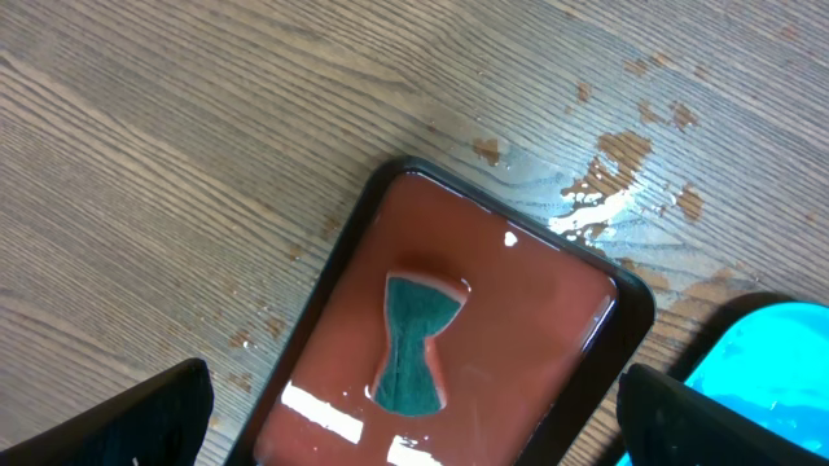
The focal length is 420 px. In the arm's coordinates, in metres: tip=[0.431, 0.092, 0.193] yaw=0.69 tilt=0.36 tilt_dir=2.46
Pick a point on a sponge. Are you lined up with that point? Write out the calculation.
Sponge: at (424, 297)
Spot straight below the gripper: (436, 255)
Error right in the image: about -0.007 m
Error up in the image: about -0.023 m
Image right, in the arm's axes = (cos(yaw), sin(yaw)) = (cos(0.69), sin(0.69)) = (0.771, 0.637)
Image up, in the arm's axes = (-sin(yaw), cos(yaw)) = (-0.637, 0.771)
Move = error right * image right + error up * image up = -0.007 * (0.771, 0.637) + (-0.023) * (-0.637, 0.771) = (0.009, -0.022) m
Goal = tip + move = (0.431, 0.092) + (0.009, -0.022) = (0.440, 0.070) m
Distance to move = sqrt(0.009^2 + (-0.022)^2) = 0.024 m
Lined up (within 0.02 m)? 0.024 >= 0.02, so no
